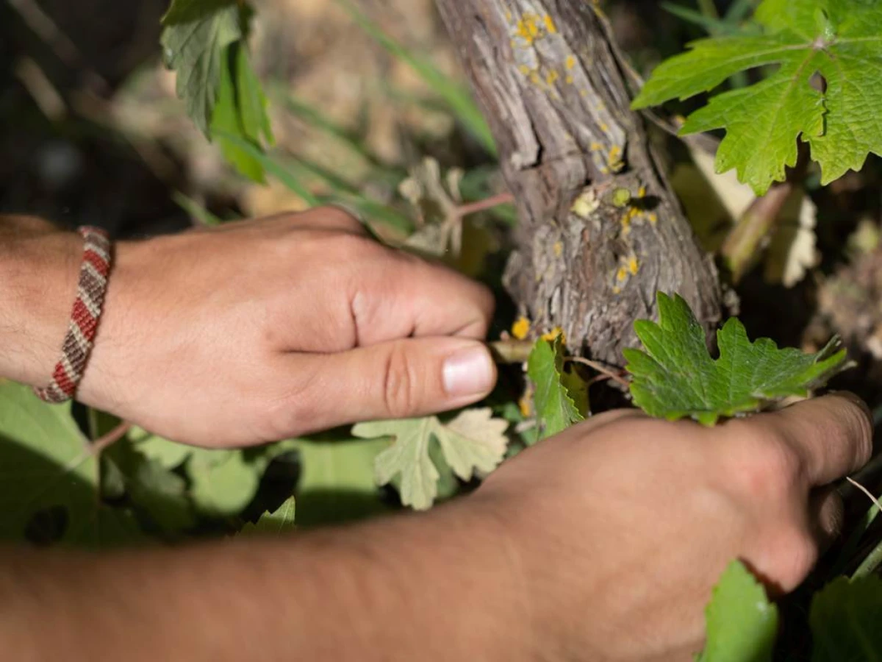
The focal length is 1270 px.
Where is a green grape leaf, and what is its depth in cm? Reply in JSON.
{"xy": [722, 376], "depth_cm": 38.9}
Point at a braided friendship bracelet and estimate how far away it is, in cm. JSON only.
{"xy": [81, 316], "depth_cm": 44.3}
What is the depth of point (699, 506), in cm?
35.9
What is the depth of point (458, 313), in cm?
45.9
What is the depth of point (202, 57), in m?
0.477
